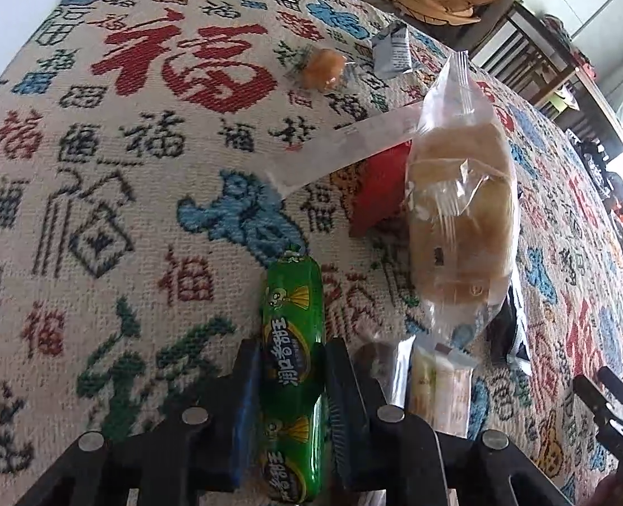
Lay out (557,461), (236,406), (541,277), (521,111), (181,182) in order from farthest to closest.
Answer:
1. (521,111)
2. (541,277)
3. (557,461)
4. (181,182)
5. (236,406)

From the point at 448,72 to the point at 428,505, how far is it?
0.198 m

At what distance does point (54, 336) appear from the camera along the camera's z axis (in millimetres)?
99

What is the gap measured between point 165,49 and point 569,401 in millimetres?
422

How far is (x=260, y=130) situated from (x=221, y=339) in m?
0.118

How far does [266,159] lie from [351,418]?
140 mm

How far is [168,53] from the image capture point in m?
0.185

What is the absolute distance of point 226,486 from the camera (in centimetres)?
5.9

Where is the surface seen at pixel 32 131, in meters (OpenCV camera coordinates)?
(-0.138, -0.063, 0.123)

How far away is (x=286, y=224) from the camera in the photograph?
0.549 ft

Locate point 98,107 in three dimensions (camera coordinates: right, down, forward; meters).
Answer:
(-0.111, -0.079, 0.147)

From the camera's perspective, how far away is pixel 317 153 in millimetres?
176

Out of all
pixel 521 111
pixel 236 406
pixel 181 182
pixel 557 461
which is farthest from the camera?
pixel 521 111

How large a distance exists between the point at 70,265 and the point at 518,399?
0.267m

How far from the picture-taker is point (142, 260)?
0.128 meters

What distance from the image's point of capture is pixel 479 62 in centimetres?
201.2

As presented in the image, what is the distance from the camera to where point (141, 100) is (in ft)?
0.527

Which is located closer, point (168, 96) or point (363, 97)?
point (168, 96)

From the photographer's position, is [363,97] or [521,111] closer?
[363,97]

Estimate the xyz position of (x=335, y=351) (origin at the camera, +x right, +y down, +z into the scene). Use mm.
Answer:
(8, 32, 110)

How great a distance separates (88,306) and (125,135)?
0.285 feet

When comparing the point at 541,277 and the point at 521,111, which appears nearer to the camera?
the point at 541,277

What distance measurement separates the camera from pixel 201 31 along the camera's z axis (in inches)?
8.26
